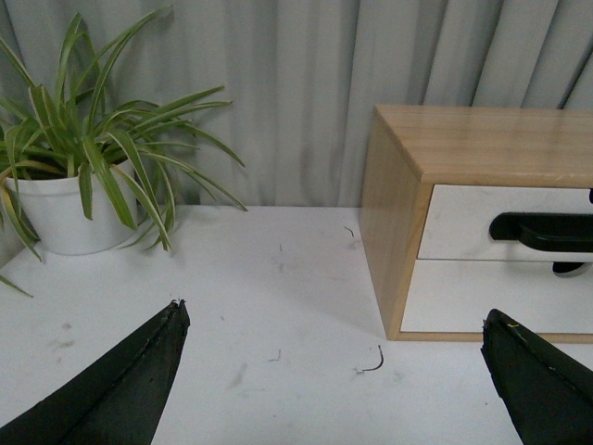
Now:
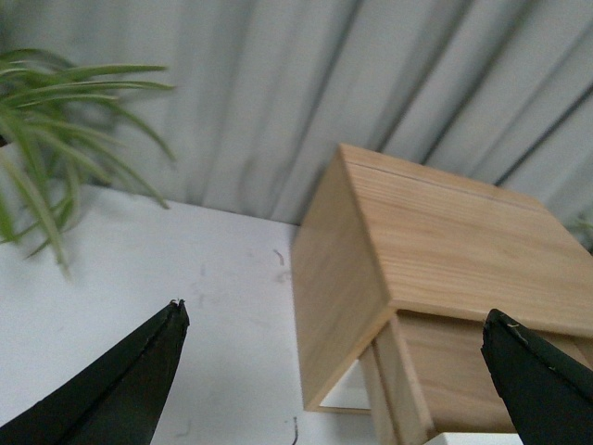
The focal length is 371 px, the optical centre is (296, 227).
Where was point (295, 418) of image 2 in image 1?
[379, 346]
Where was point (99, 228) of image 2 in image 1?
[194, 230]
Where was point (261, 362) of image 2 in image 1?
[341, 307]
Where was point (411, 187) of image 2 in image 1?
[449, 120]
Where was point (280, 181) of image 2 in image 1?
[336, 164]
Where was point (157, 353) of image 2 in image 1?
on the gripper
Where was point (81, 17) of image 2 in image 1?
[160, 69]
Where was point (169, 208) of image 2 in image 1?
[247, 210]
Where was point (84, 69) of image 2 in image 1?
[167, 104]
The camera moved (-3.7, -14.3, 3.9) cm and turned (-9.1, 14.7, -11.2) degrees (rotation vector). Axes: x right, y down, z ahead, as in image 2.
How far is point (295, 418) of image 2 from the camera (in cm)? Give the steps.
In image 1: (379, 346)
Lens distortion: small
With the camera's turn undone = (379, 346) rotated by (9.1, -14.7, 11.2) degrees = (264, 286)
Disparity in y = 286 - 418 = -132 px
Pixels from centre = 286 - 227 = 59 px
Depth = (focal length · move down - pixels from centre · move ahead) / disparity = (371 · (-14.3) - 59 · 3.9) / (-132) = (-5305.3 - 230.1) / (-132) = -5535.4 / (-132) = 41.9 cm
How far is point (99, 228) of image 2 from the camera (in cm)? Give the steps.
In image 1: (194, 230)
Lens distortion: small
With the camera's turn undone = (194, 230) rotated by (9.1, -14.7, 11.2) degrees = (87, 135)
Disparity in y = 135 - 228 = -93 px
Pixels from centre = 135 - 227 = -92 px
Depth = (focal length · move down - pixels from centre · move ahead) / disparity = (371 · (-14.3) - (-92) · 3.9) / (-93) = (-5305.3 - (-358.8)) / (-93) = -4946.5 / (-93) = 53.2 cm
